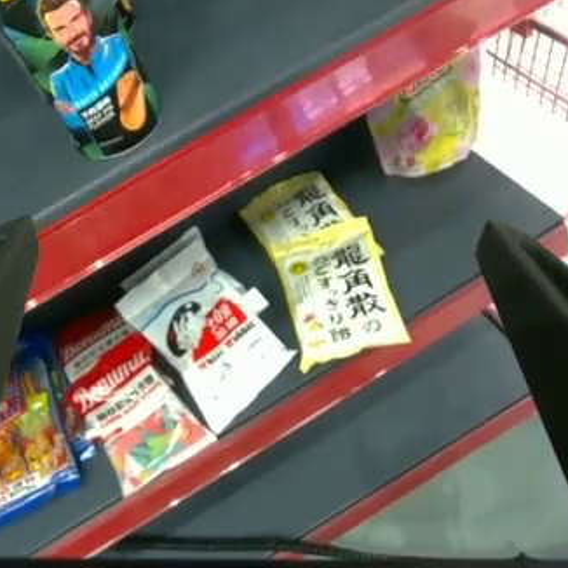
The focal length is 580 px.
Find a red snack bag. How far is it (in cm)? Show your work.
Position in the image: (152, 434)
Endpoints: (96, 361), (171, 468)
Apparent size = √((171 - 96)² + (468 - 361)²) = 131 px
True size ≈ 16.5 cm
Depth = focal length × true size / apparent size = 580 × 16.5 / 131 = 73.1 cm
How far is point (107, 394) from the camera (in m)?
0.723
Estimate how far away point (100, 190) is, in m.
0.369
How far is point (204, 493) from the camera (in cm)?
105.0
